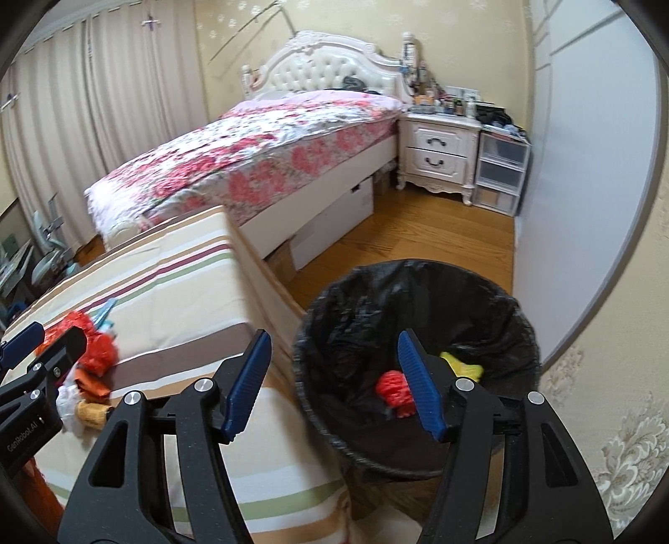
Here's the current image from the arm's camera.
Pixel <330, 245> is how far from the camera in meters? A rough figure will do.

1.30

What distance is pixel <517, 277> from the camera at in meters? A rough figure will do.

0.92

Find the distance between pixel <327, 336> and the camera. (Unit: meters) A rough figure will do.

0.29

